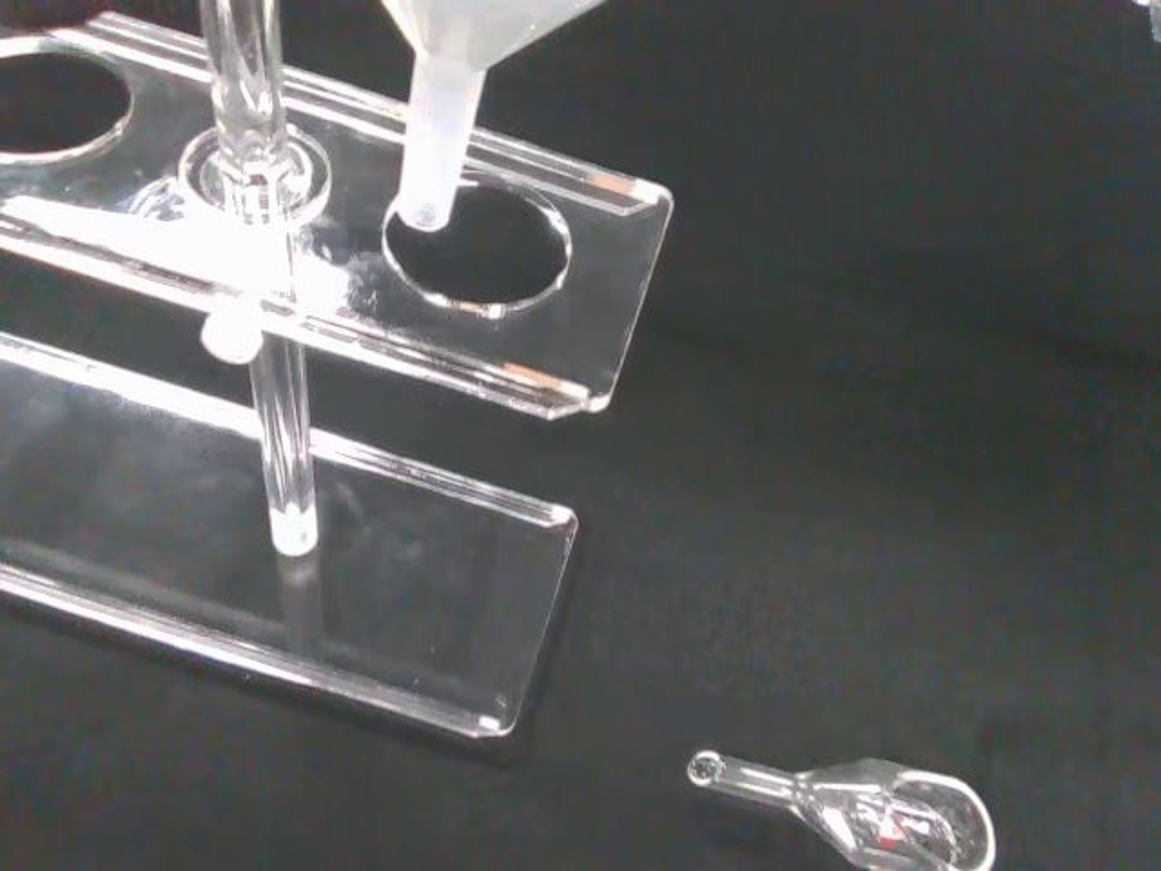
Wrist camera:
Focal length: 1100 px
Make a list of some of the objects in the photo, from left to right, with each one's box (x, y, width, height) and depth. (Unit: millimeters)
- clear acrylic rack: [0, 15, 671, 724]; 414 mm
- clear glass tube: [200, 0, 117, 557]; 241 mm

